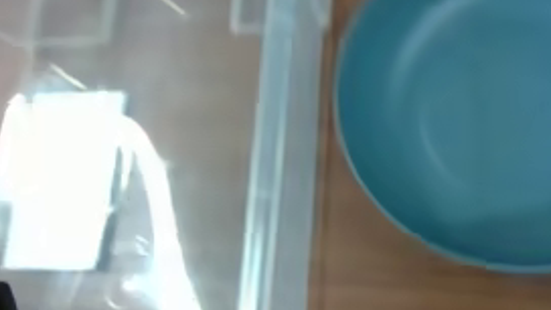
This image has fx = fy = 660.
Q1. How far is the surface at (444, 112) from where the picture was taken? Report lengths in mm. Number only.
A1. 388

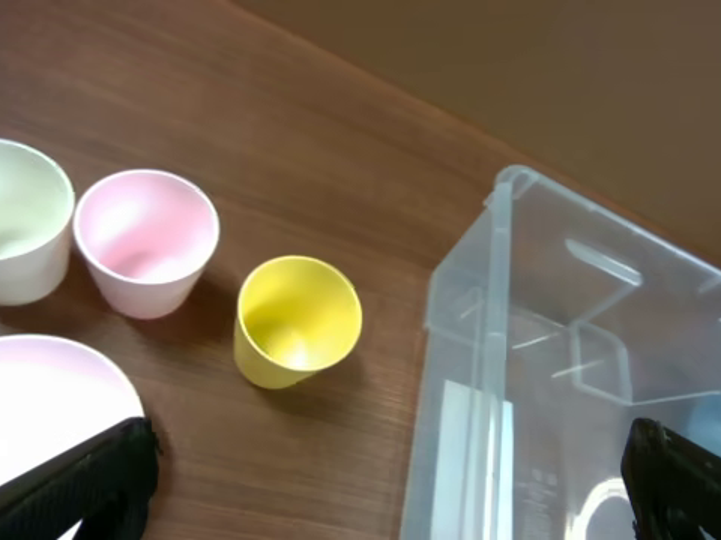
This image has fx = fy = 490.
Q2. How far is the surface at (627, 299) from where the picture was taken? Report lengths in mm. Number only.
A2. 447

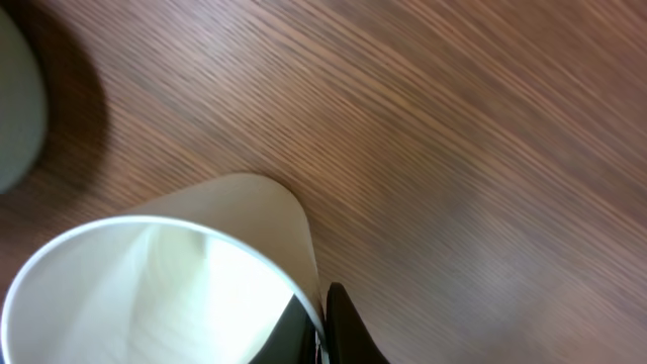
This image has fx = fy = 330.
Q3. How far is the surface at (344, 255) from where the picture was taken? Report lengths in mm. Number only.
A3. 165

